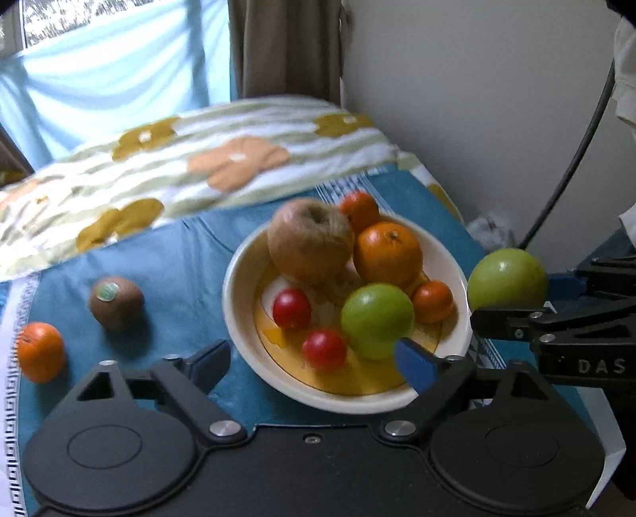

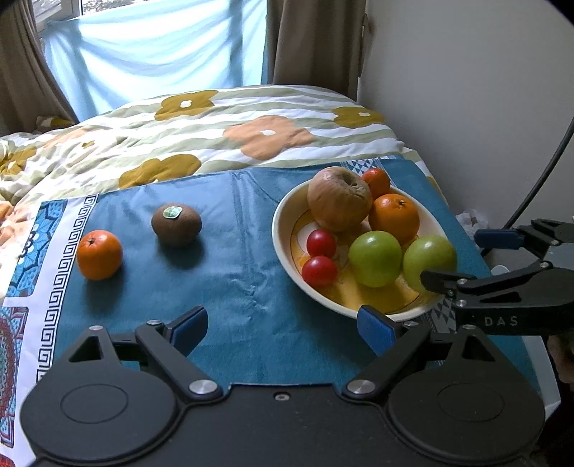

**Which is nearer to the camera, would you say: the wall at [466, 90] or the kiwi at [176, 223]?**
The kiwi is the nearer one.

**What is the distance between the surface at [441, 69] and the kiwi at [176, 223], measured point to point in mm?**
Straight line: 1046 mm.

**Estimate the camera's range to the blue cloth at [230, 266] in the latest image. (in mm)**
Around 277 mm.

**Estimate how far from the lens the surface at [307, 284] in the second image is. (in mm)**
Around 245 mm.

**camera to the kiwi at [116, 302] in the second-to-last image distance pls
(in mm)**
The depth is 211 mm.

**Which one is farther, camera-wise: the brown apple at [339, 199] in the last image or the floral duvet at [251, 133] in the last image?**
I think the floral duvet.

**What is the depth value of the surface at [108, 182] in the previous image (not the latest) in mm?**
That's 736 mm.

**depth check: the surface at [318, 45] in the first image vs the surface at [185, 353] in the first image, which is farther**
I think the surface at [318, 45] in the first image.

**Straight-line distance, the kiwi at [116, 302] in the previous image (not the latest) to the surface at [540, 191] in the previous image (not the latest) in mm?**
That's roughly 872 mm.

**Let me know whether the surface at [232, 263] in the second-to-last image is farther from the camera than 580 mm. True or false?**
false

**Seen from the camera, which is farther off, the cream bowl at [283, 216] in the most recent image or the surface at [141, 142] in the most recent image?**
The surface at [141, 142] in the most recent image, by depth.

